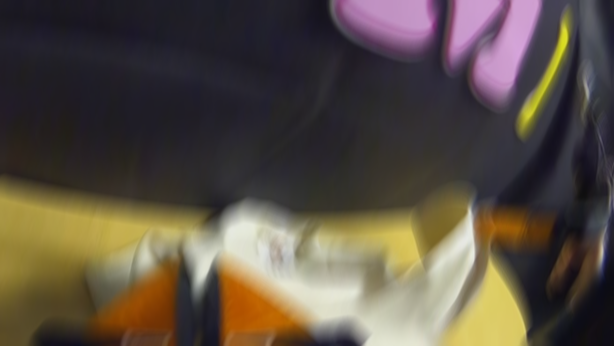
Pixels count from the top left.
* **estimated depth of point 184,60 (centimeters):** 19.4
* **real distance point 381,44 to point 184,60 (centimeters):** 17.1
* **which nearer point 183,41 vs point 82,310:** point 183,41
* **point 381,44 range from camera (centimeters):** 23.8
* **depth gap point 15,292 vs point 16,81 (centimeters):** 3.0
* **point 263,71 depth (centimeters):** 22.7
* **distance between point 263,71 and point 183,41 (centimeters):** 7.1
